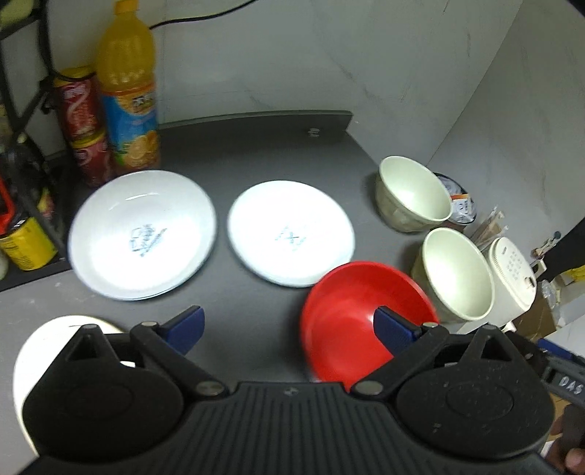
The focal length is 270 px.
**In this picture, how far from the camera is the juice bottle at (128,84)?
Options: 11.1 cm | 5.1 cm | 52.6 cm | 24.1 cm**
24.1 cm

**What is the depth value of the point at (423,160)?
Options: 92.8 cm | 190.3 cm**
92.8 cm

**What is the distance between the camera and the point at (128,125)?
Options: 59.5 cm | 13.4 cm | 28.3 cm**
28.3 cm

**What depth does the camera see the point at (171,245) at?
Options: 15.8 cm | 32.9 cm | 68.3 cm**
32.9 cm

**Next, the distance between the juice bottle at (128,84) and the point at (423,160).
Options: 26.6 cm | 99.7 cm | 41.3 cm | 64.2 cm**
99.7 cm

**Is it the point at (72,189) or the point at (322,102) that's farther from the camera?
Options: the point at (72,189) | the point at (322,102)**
the point at (322,102)

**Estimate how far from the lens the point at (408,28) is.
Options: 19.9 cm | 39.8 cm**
39.8 cm

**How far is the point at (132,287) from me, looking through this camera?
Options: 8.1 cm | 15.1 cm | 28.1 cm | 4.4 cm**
28.1 cm

